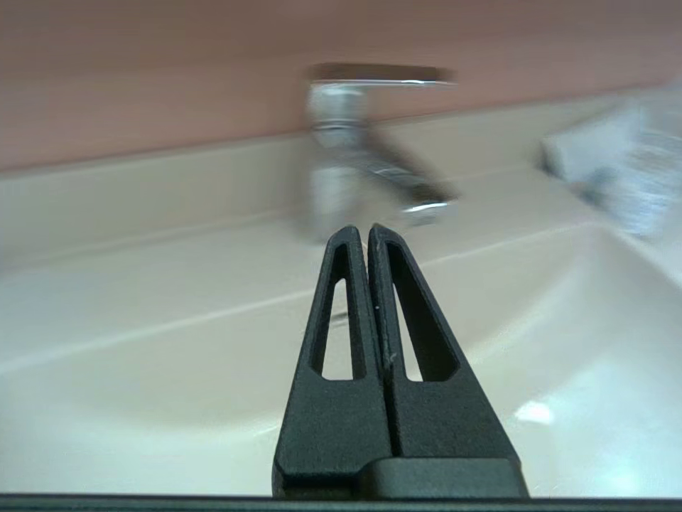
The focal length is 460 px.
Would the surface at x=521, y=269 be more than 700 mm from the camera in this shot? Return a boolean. False
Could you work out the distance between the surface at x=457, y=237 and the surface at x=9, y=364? Approximately 406 mm
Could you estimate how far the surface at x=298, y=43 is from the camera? Approximately 398 mm
